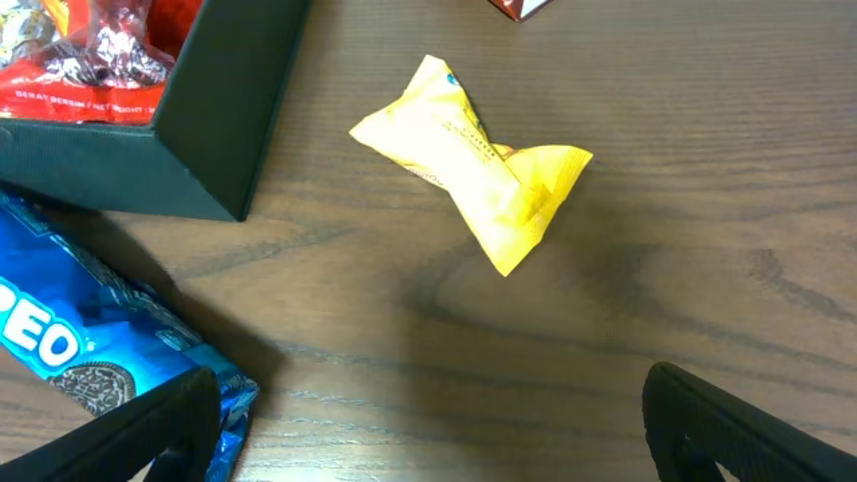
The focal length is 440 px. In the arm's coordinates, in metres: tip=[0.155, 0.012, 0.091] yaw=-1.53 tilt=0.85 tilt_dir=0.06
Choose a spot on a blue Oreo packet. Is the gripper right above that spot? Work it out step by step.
Blue Oreo packet: pixel (85, 323)
Going straight down, the gripper lands at: (430, 416)
Error right in the image ≈ -0.134 m
Error up in the image ≈ 0.030 m
Image right, in the arm's axes = (cos(yaw), sin(yaw)) = (cos(-1.53), sin(-1.53)) = (0.041, -0.999)
Image up, in the arm's axes = (-sin(yaw), cos(yaw)) = (0.999, 0.041)
Move = error right × image right + error up × image up = -0.134 × (0.041, -0.999) + 0.030 × (0.999, 0.041) = (0.024, 0.135) m
New position = tip + move = (0.155, 0.012) + (0.024, 0.135) = (0.179, 0.147) m
Length of the move = √(0.024² + 0.135²) = 0.137 m
Lined up (within 0.02 m)? 0.137 ≥ 0.02, so no
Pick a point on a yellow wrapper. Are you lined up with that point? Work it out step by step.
Yellow wrapper: pixel (506, 185)
Going straight down, the gripper lands at: (430, 416)
Error right in the image ≈ 0.034 m
Error up in the image ≈ 0.091 m
Image right, in the arm's axes = (cos(yaw), sin(yaw)) = (cos(-1.53), sin(-1.53)) = (0.041, -0.999)
Image up, in the arm's axes = (-sin(yaw), cos(yaw)) = (0.999, 0.041)
Move = error right × image right + error up × image up = 0.034 × (0.041, -0.999) + 0.091 × (0.999, 0.041) = (0.092, -0.030) m
New position = tip + move = (0.155, 0.012) + (0.092, -0.030) = (0.247, -0.018) m
Length of the move = √(0.092² + (-0.030)²) = 0.097 m
Lined up (within 0.02 m)? 0.097 ≥ 0.02, so no
